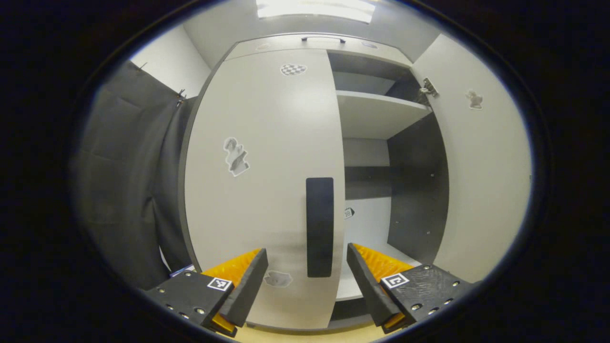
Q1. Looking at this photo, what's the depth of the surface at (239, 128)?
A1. 218 millimetres

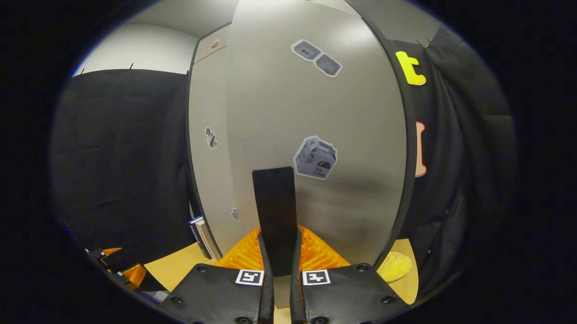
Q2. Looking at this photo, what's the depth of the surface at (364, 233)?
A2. 143 millimetres

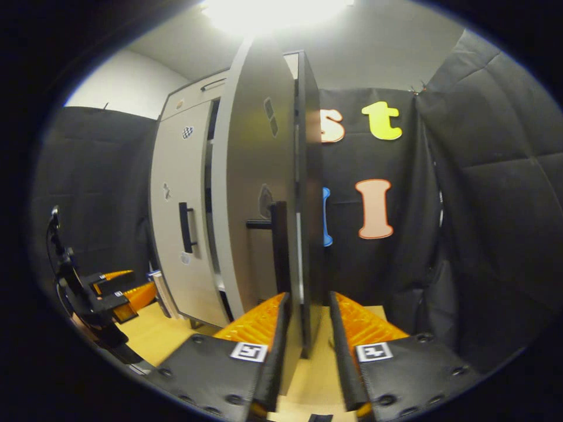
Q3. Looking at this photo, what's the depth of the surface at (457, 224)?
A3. 471 millimetres

